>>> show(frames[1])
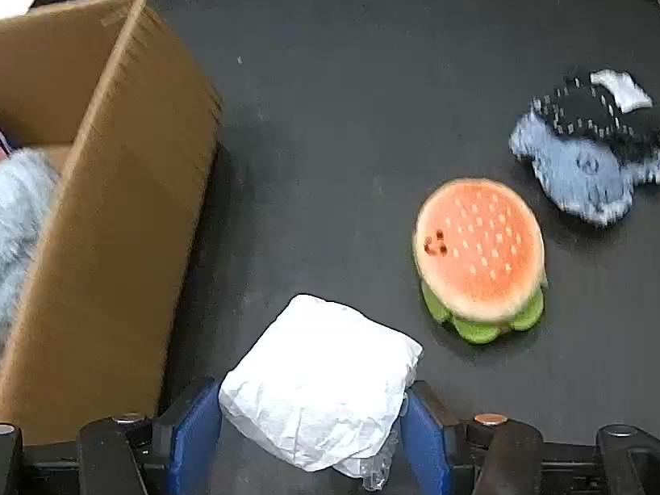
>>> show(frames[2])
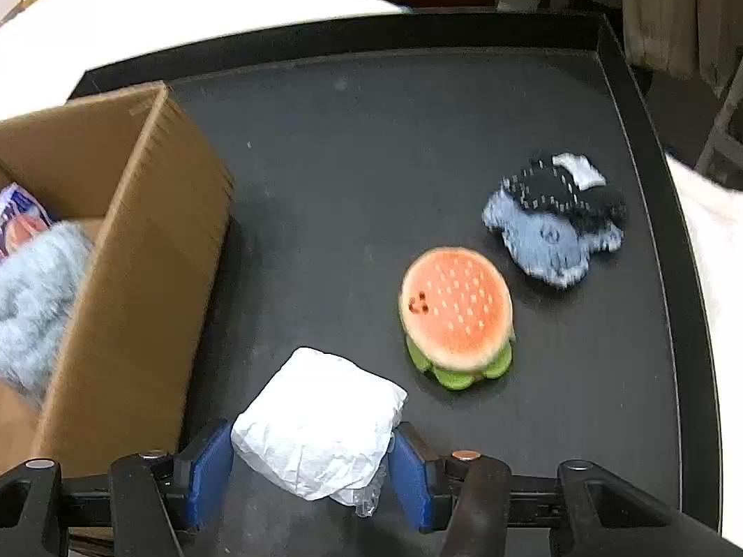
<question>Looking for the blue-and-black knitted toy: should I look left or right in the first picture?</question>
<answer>Right</answer>
